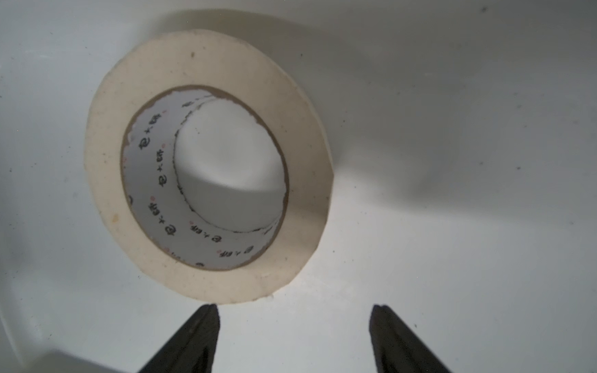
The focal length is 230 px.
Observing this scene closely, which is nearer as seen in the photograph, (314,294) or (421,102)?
(421,102)

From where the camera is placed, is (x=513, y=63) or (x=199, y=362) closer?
(x=199, y=362)

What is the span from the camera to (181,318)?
0.170m

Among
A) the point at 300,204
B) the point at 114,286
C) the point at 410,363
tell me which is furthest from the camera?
the point at 114,286

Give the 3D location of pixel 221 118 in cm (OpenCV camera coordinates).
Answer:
(-4.3, -3.6, 12.9)

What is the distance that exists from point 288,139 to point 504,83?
10.1cm

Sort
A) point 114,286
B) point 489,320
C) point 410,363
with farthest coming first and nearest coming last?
1. point 114,286
2. point 489,320
3. point 410,363

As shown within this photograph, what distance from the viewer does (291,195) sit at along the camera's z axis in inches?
3.88

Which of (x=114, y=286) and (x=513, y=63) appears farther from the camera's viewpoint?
(x=114, y=286)

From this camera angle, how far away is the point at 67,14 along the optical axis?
12.2 centimetres

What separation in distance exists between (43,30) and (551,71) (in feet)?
0.845

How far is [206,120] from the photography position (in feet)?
0.428

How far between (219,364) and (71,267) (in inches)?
5.27

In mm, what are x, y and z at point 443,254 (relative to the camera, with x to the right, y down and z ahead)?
(81, 35, 129)

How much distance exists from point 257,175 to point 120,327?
0.170 m

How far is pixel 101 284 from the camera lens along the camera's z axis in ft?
0.574

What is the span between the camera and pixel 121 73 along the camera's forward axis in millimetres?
99

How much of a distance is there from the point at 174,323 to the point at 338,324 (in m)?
0.122

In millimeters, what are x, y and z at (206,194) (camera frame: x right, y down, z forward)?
(-57, 4, 142)

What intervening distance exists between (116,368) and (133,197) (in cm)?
17.6

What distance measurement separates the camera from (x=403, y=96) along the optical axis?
0.112m

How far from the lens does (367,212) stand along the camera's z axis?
0.129 meters

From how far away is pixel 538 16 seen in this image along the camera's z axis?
0.095 metres
